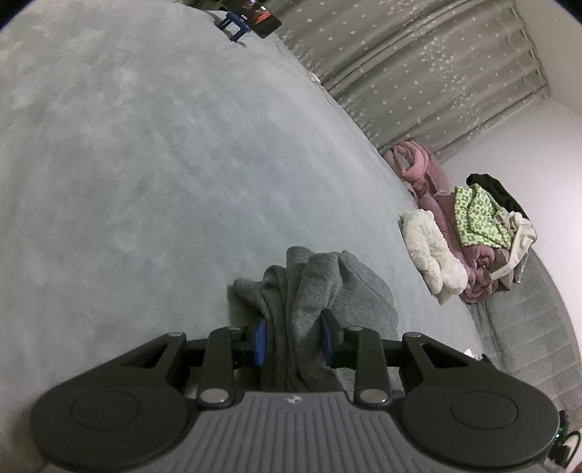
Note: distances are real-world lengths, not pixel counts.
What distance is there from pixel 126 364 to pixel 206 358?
26 mm

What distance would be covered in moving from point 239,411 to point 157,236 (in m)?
0.101

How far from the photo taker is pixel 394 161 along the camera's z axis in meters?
2.224

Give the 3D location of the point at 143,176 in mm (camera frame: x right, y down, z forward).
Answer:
(-85, -42, 132)

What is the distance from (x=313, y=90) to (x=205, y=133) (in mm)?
838

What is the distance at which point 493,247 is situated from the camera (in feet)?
3.917

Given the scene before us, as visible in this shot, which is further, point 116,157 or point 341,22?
point 341,22

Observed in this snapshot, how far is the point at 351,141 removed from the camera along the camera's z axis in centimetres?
83.6

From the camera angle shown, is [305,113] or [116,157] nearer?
[116,157]

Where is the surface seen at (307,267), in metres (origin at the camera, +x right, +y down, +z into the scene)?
(0.008, 0.009, 0.144)

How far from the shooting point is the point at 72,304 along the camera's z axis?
0.076m

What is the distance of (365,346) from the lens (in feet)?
0.277

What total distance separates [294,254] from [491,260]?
59.32 inches

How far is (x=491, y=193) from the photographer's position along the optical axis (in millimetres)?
1361

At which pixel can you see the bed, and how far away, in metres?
(146,182), 0.131 metres

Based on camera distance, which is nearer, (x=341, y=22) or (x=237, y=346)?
(x=237, y=346)

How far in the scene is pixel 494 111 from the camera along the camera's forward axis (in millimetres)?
1903

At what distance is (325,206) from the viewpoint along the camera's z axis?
331 mm
